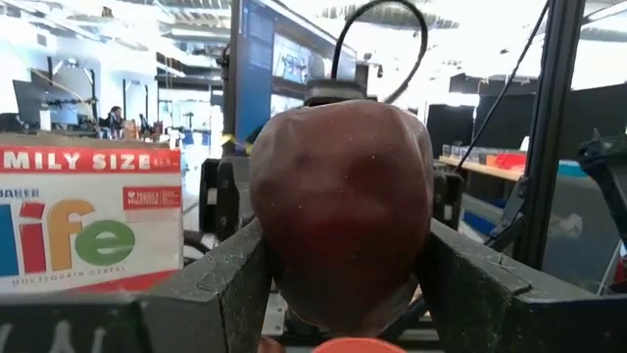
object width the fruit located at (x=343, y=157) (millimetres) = 49
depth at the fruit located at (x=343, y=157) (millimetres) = 83
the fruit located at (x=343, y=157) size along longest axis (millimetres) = 70
